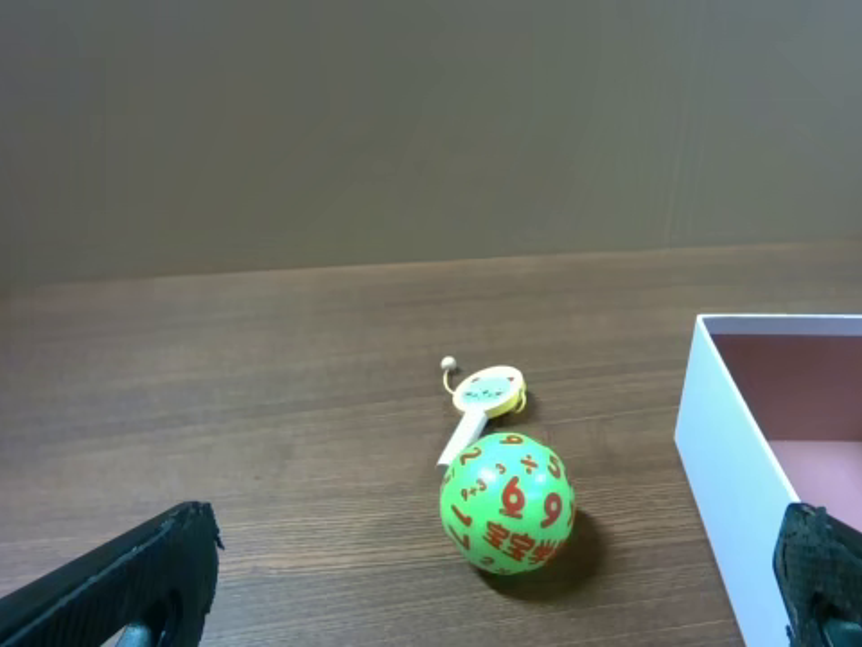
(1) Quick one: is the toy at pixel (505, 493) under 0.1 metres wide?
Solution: yes
